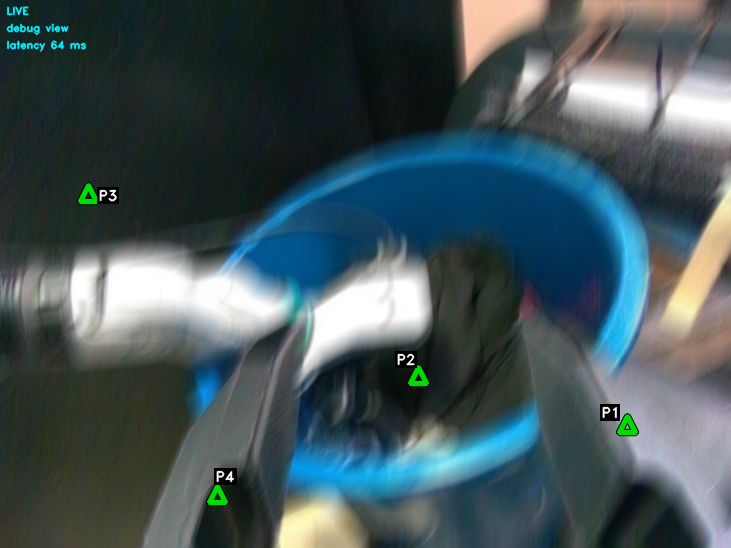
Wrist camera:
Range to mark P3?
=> The depth is 45.0 centimeters.
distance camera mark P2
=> Depth: 35.9 centimeters.
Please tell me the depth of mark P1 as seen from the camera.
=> It's roughly 7.1 centimeters from the lens.
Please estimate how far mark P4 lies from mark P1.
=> Approximately 6.3 centimeters.
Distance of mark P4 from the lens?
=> It's about 6.5 centimeters away.
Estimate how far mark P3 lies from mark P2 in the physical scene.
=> Around 36.6 centimeters, point to point.
